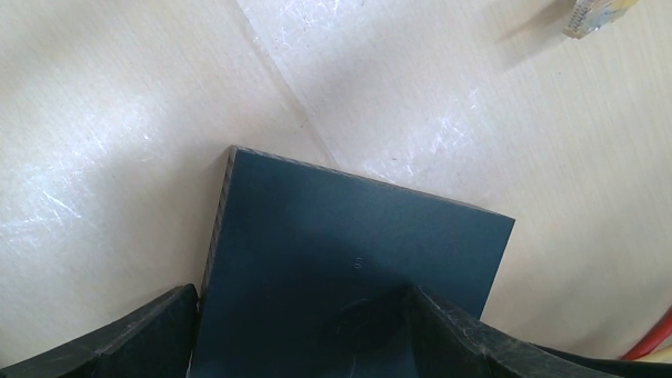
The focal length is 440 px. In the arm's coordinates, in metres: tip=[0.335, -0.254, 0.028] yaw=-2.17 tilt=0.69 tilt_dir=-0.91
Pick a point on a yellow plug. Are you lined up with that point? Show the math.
Yellow plug: at (599, 7)
Going straight down, the gripper lands at: (302, 293)
Gap right in the image ≈ 0.103 m
Gap up in the image ≈ 0.094 m
Image right, in the arm's axes = (cos(yaw), sin(yaw)) = (cos(-2.17), sin(-2.17)) = (-0.564, -0.826)
Image up, in the arm's axes = (-sin(yaw), cos(yaw)) = (0.826, -0.564)
Move = gap right · image right + gap up · image up = 0.103 · (-0.564, -0.826) + 0.094 · (0.826, -0.564) = (0.020, -0.138) m
Target = tip + move = (0.335, -0.254) + (0.020, -0.138) = (0.355, -0.392) m
Length of the move = √(0.020² + (-0.138)²) = 0.139 m
Lined up (within 0.02 m)? 0.139 ≥ 0.02, so no
